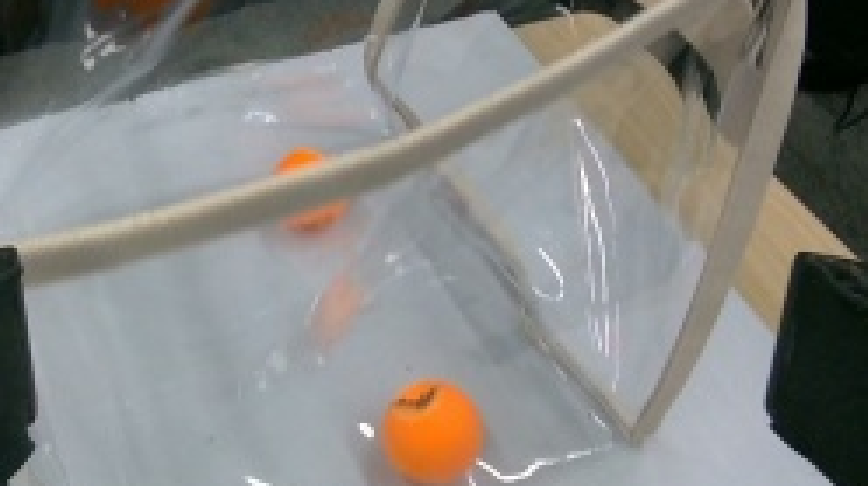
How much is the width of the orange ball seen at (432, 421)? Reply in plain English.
Side to side, the width of the orange ball seen at (432, 421) is about 4.0 cm.
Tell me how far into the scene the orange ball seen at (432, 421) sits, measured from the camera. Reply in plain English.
The range from the camera to the orange ball seen at (432, 421) is 29.4 cm.
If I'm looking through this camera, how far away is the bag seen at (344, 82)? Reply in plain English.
The bag seen at (344, 82) is at a depth of 45.5 cm.
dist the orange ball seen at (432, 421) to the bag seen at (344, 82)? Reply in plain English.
Straight-line distance, the orange ball seen at (432, 421) to the bag seen at (344, 82): 23.1 cm.
